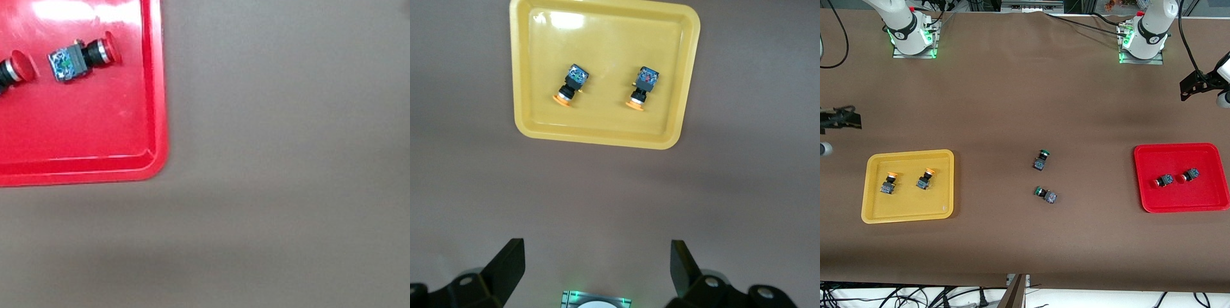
camera to the tray near 21,169 distance pls
Give it in centimetres. Answer: Approximately 55.1 cm.
Please determine how far apart the spot at pixel 205,303 and the tray near 21,169 are. Give it in centimetres. Answer: Approximately 29.9 cm.
depth of the spot at pixel 47,255
Give it in centimetres. Answer: Approximately 58.3 cm.
Along the viewing direction, how far away is the spot at pixel 205,303? Give it in centimetres. Answer: Approximately 61.6 cm.
